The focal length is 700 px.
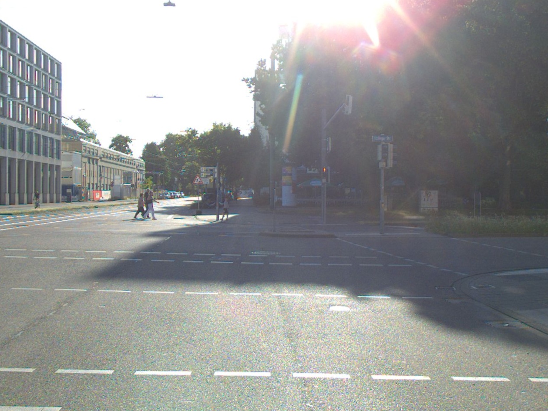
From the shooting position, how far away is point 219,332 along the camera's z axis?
26.6ft

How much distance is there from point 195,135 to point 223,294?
6871 cm

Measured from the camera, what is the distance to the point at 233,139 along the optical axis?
75919mm

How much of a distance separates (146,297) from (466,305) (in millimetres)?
4817

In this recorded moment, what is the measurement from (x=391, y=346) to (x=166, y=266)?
8.43 m

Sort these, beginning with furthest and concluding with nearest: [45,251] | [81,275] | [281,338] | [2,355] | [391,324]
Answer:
[45,251]
[81,275]
[391,324]
[281,338]
[2,355]

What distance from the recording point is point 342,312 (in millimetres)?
9731

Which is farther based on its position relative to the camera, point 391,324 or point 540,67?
point 540,67

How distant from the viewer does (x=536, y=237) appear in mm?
23893

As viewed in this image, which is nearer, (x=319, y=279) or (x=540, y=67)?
(x=319, y=279)

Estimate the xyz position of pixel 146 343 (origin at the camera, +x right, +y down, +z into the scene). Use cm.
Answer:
(-136, 140, 754)

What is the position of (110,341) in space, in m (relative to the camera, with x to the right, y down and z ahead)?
(-1.73, 1.38, 7.47)

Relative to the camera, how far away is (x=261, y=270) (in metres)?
14.7

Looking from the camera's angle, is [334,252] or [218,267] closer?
[218,267]

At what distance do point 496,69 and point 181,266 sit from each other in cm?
3270

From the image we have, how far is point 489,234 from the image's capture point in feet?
79.6

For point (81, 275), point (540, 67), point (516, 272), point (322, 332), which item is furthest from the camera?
point (540, 67)

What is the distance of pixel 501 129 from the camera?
43.3 m

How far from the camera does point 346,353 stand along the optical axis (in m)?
7.26

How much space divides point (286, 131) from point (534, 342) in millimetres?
40989

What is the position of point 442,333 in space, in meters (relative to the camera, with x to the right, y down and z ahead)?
(2.01, 1.46, 8.40)

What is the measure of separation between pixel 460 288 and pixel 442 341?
4.74 meters

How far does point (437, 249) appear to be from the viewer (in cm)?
1987
